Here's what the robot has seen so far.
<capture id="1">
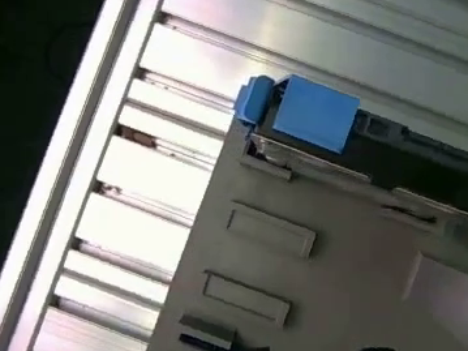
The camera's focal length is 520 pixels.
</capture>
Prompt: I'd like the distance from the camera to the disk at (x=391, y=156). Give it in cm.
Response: 18.1 centimetres

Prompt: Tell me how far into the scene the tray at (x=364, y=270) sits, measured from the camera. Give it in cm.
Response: 32.3 centimetres

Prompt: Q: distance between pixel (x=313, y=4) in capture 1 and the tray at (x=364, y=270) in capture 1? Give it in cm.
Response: 17.8 centimetres

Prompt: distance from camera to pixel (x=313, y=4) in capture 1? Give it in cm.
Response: 34.2 centimetres

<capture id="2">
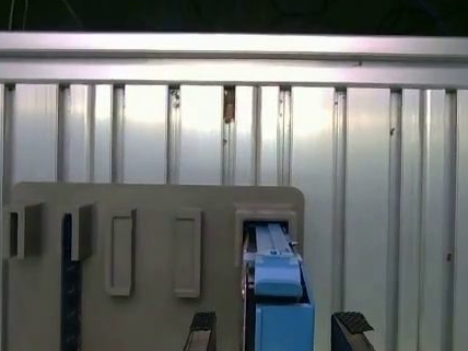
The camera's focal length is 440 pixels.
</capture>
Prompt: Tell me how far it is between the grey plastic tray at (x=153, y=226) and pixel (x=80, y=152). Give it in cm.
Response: 7.6 centimetres

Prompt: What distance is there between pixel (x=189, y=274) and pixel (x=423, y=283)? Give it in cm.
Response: 16.7 centimetres

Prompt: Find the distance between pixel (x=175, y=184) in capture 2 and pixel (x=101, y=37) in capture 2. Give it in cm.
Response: 12.0 centimetres

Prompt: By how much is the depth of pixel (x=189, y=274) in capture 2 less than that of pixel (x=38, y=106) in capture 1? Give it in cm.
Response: 90.8 centimetres

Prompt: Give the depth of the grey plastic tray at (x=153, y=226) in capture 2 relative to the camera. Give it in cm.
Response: 30.6 centimetres

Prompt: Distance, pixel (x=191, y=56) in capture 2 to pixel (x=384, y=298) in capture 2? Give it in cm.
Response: 22.4 centimetres

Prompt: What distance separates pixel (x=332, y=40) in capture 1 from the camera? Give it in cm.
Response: 33.9 centimetres

